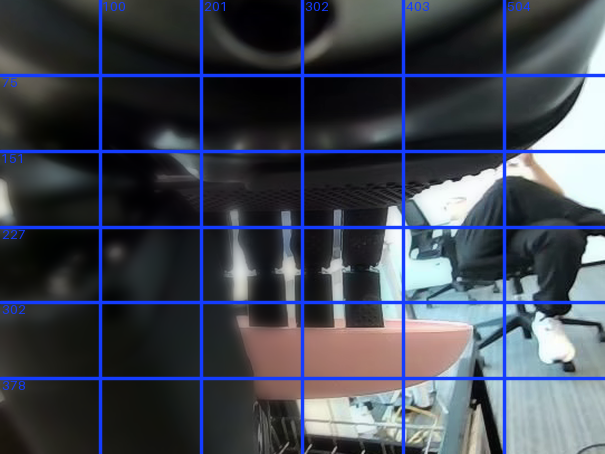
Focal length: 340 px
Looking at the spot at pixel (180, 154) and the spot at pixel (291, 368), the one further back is the spot at pixel (291, 368).
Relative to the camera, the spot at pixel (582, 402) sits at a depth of 1.067 m.
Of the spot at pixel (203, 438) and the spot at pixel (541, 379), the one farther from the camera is the spot at pixel (541, 379).
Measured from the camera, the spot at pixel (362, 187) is 0.077 m away.
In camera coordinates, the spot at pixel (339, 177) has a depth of 0.065 m.
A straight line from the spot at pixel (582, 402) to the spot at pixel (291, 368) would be 1.407 m long.
